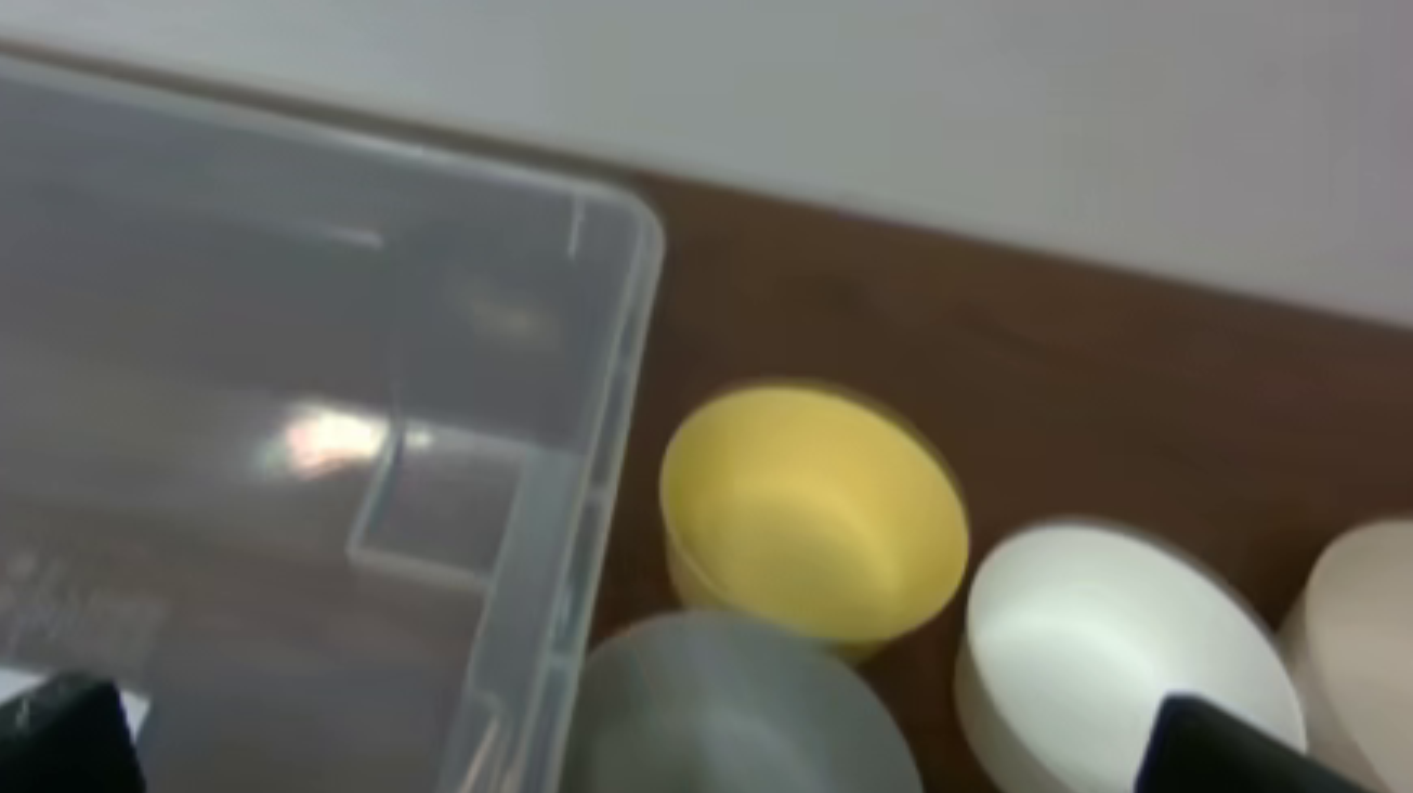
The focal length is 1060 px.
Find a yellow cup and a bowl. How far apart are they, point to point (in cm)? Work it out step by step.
Yellow cup: at (807, 485), depth ≈ 45.0 cm
Bowl: at (1109, 628), depth ≈ 41.6 cm
Offset in the image plane ≈ 12.6 cm
Depth offset = 45.0 − 41.6 = 3.4 cm
Straight-line distance = √(offset in the image plane² + depth offset²) = √(12.6² + 3.4²) = 13.1 cm
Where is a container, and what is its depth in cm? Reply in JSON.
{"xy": [115, 378], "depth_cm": 43.3}
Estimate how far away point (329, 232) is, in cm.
37.1
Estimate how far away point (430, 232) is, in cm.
36.6
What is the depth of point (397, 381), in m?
0.415
